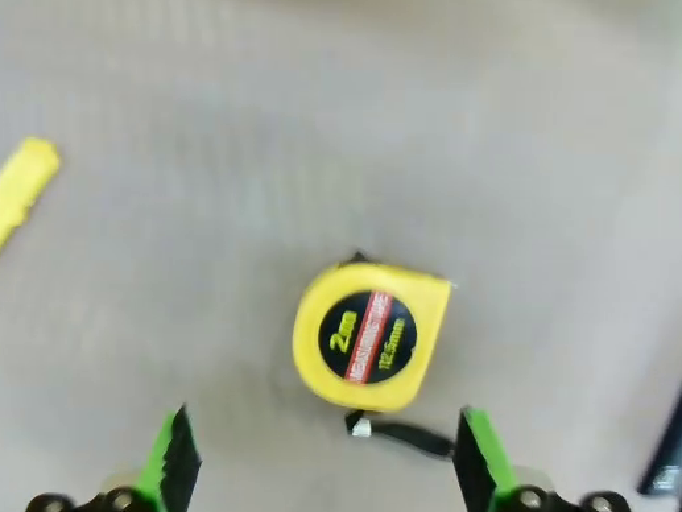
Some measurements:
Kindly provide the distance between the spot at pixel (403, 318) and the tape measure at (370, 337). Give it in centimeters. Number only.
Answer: 1.5
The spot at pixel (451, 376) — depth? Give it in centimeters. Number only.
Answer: 21.5
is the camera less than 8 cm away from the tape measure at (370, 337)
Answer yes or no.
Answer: no
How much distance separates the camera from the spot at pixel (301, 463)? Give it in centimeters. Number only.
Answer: 21.4
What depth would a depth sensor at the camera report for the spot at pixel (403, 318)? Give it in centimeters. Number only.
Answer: 18.6
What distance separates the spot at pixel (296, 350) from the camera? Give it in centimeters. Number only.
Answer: 18.6
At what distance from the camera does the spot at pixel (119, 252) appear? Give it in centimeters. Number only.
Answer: 19.4
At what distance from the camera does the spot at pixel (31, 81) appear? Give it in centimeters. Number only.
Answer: 17.9
